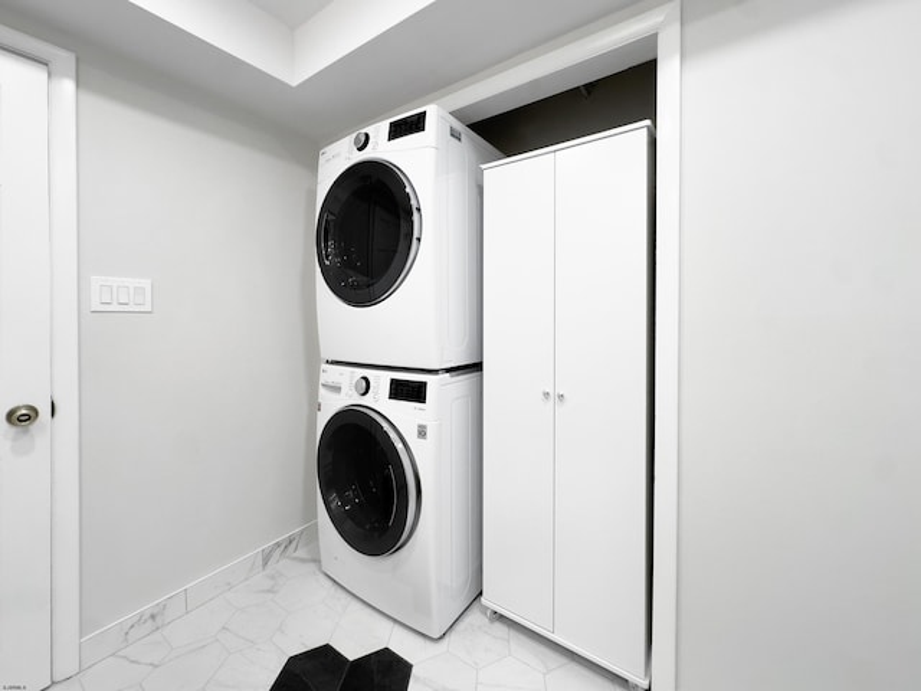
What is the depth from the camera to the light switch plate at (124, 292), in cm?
139.6
